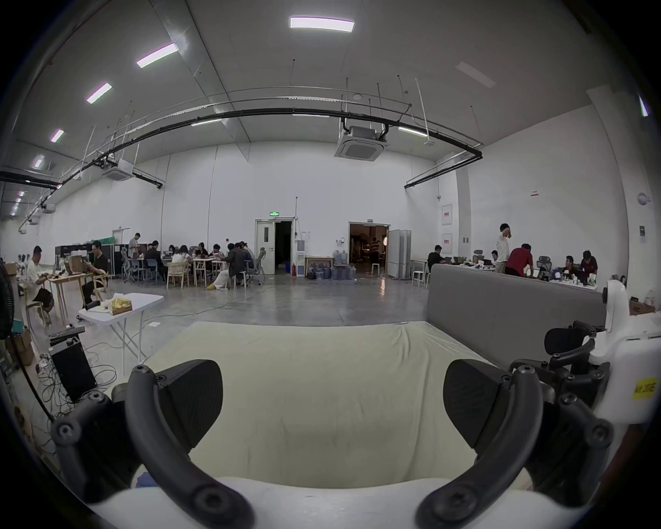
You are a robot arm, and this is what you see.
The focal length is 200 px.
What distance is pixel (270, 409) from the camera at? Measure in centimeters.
about 60.2 cm
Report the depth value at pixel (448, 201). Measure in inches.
about 274.1 in
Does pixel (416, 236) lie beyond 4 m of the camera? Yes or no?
yes
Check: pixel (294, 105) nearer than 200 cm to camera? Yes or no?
no
